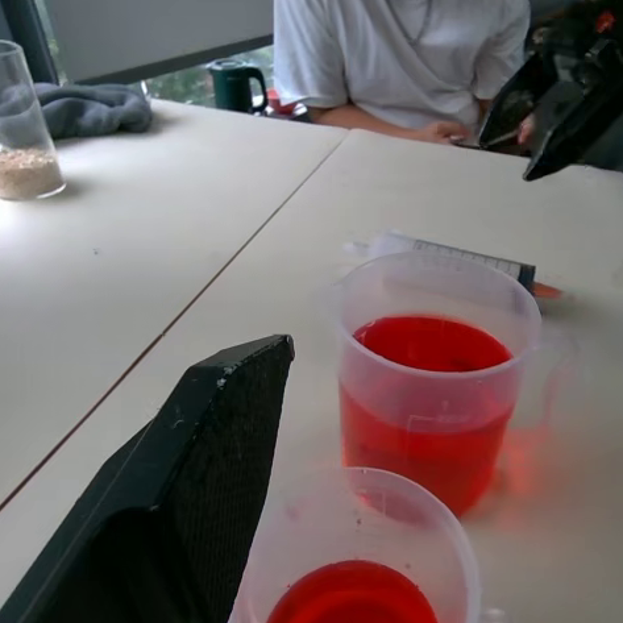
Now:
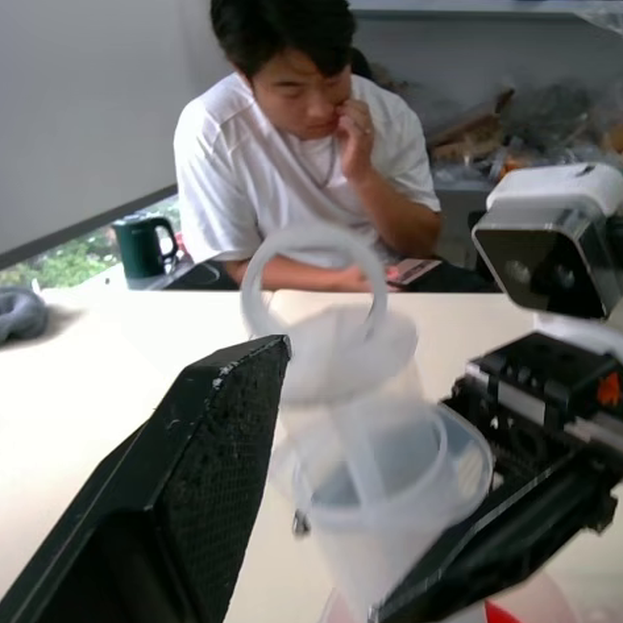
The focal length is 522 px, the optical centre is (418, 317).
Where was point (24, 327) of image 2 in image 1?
[132, 120]
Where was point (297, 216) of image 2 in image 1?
[382, 69]
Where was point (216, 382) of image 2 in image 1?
on the gripper
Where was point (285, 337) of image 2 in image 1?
on the gripper
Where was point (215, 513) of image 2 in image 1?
on the gripper
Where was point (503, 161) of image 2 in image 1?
hidden
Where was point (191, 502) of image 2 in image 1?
on the gripper
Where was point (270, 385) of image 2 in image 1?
on the gripper
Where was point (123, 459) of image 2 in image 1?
on the gripper
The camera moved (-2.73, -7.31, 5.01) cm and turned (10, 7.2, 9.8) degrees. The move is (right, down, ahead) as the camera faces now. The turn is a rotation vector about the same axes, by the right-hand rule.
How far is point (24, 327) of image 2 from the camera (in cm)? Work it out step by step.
In image 1: (132, 120)
Lens distortion: too large to triangulate
Depth ≈ 56.4 cm
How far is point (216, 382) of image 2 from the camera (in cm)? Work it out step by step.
In image 1: it moves with the camera, so can't triangulate
Depth ≈ 7.3 cm
